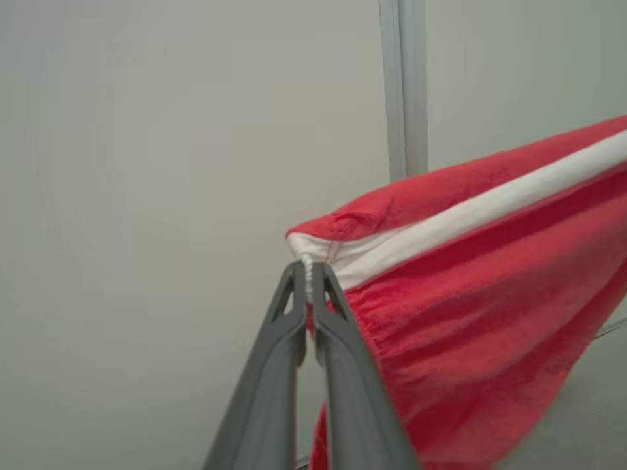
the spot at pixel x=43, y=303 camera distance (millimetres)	355
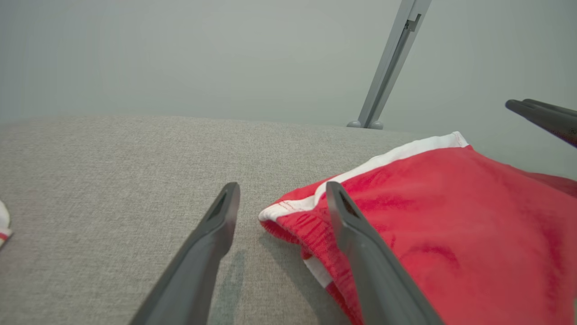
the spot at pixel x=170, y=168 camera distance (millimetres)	196
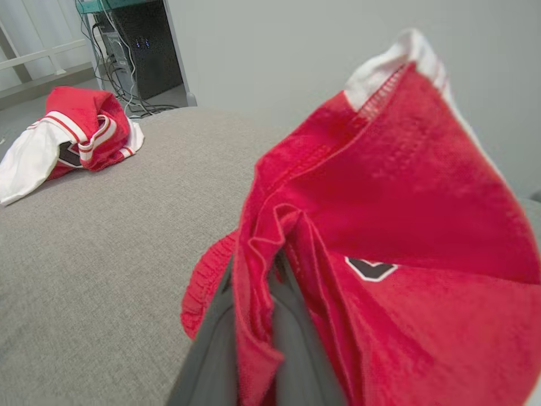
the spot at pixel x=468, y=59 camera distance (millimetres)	457
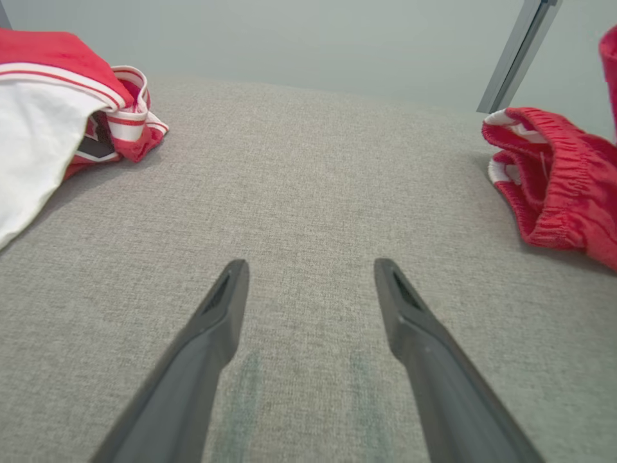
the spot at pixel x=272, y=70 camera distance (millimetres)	652
